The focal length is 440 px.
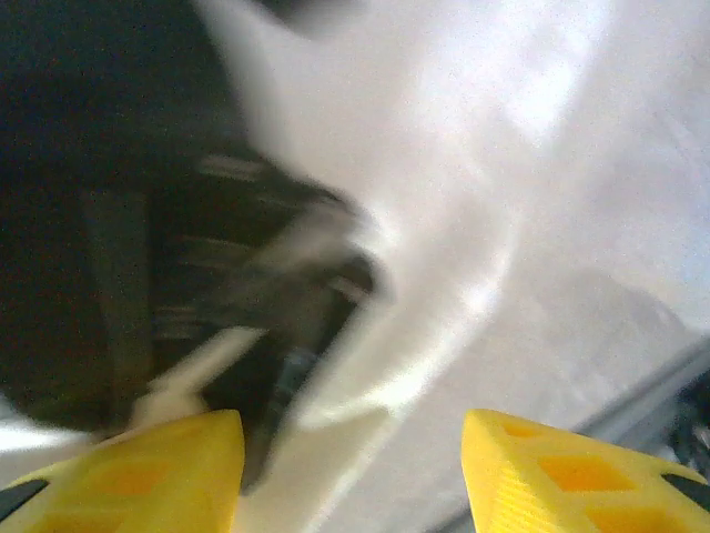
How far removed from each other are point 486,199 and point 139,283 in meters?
0.095

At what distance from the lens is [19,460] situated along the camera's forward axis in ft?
0.250

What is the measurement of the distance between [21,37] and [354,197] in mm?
65

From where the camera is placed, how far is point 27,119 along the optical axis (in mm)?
66

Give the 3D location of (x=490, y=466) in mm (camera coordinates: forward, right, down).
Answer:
(77, 25, 35)

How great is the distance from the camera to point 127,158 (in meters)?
0.074

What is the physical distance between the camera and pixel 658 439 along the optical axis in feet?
0.936

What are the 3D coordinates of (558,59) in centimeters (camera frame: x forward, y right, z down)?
(13.0, 6.3, -6.3)

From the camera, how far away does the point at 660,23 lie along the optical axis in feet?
0.513

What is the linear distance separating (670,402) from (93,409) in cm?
33.1

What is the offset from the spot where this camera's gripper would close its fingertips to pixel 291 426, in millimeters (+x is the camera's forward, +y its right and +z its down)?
(17, -15, 5)

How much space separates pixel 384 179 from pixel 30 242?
0.235 feet

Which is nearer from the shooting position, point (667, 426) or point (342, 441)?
point (342, 441)

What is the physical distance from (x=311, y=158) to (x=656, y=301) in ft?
0.708

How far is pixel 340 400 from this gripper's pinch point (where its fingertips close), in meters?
0.024

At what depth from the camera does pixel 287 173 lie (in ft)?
0.298

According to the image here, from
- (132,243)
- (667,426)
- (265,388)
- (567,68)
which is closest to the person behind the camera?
(132,243)

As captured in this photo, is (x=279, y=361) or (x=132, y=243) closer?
(x=132, y=243)

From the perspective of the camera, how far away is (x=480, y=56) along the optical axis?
112mm

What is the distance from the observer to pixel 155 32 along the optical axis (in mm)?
72

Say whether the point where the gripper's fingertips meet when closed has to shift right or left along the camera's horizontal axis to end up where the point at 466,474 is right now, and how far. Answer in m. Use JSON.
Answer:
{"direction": "right", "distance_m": 0.024}

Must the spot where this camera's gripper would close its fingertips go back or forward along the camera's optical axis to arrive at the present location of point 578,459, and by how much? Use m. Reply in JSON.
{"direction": "back", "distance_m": 0.022}

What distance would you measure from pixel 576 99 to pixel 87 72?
138 millimetres

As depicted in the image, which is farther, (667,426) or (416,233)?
(667,426)

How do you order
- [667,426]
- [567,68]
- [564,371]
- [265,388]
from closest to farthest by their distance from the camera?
[265,388] < [567,68] < [564,371] < [667,426]

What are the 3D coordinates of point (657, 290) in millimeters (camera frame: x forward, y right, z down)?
(220, 158, 11)

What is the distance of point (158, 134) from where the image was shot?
0.076m
